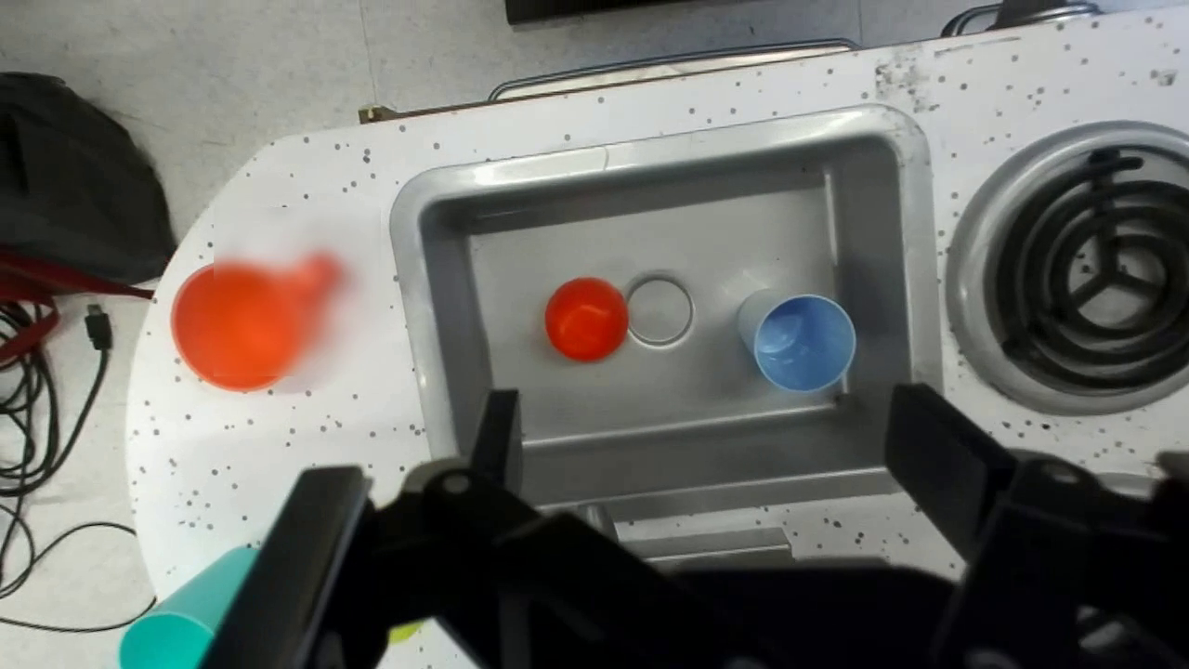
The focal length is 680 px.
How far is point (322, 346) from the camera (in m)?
0.339
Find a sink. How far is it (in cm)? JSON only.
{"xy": [651, 394], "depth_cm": 38.8}
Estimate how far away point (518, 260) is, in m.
0.387
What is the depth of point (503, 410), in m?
0.142
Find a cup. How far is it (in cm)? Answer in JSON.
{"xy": [805, 345], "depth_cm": 31.9}
